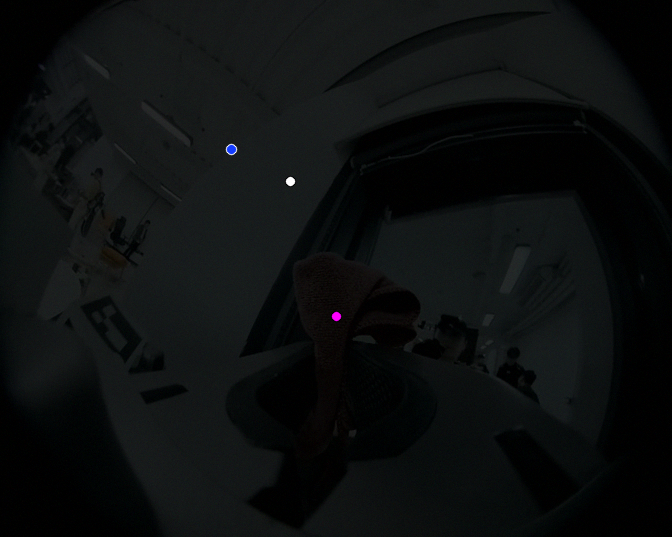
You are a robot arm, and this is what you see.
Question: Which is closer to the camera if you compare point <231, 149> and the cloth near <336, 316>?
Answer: The cloth near <336, 316>.

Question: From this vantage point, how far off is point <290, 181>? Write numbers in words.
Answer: Fourteen inches.

